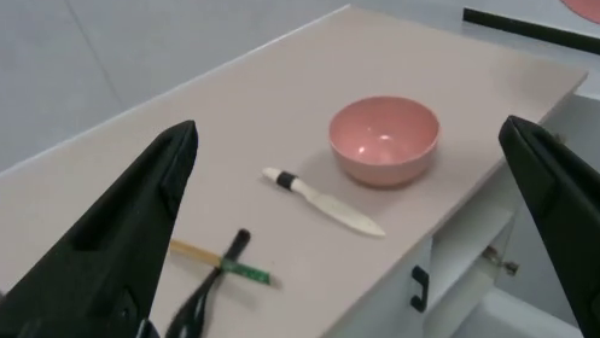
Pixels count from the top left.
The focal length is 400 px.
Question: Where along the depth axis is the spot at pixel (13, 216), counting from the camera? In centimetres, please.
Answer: Its depth is about 62.9 centimetres.

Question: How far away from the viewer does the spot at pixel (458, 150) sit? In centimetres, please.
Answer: The spot at pixel (458, 150) sits about 56.0 centimetres away.

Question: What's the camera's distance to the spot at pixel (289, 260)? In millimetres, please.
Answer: The camera is 471 millimetres from the spot at pixel (289, 260).

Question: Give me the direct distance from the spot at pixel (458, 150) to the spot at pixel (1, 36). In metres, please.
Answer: That's roughly 0.712 metres.

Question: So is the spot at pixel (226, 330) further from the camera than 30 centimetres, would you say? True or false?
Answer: True.

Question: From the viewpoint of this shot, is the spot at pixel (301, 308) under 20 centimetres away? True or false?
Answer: False.

